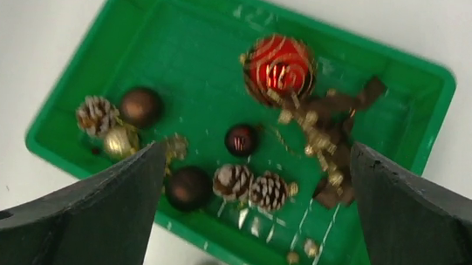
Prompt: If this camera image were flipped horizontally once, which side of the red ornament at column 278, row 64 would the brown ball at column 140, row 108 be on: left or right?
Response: Right.

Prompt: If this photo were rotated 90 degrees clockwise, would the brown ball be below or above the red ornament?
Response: Above.

